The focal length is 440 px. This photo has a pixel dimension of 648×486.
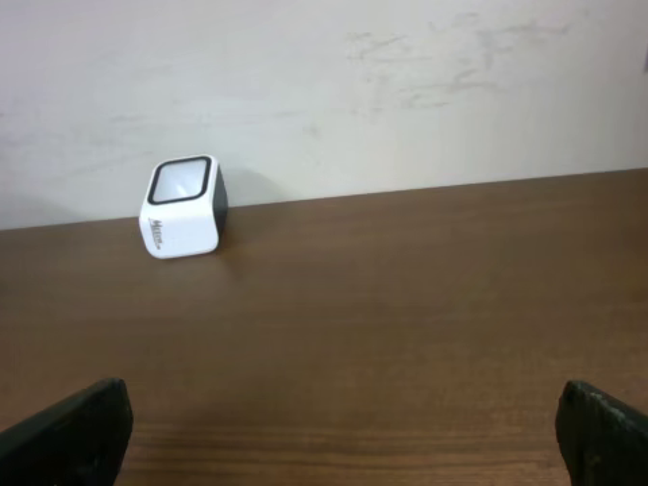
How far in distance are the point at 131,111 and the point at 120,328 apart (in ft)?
1.063

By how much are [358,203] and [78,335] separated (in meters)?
0.366

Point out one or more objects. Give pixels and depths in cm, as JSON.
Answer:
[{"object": "wall", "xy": [317, 93], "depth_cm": 57.1}]

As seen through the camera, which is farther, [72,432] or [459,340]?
[459,340]

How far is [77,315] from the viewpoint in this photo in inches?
18.46

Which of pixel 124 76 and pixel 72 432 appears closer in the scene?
pixel 72 432

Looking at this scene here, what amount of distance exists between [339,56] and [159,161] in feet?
0.975

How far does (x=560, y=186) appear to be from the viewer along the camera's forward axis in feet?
1.830

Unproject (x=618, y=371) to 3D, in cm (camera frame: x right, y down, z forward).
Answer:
(20.6, 9.0, 29.6)

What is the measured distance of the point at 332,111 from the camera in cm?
58.1

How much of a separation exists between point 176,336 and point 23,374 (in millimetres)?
135

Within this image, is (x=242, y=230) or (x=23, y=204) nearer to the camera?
(x=242, y=230)

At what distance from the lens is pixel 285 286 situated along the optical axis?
17.89 inches

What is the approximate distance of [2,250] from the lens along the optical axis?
0.653 meters

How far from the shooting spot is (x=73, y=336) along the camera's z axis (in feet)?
1.430

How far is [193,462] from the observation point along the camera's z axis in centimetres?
29.0

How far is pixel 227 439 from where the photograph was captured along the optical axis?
30.1 cm

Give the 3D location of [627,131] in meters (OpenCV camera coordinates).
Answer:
(0.394, -0.145, 0.548)
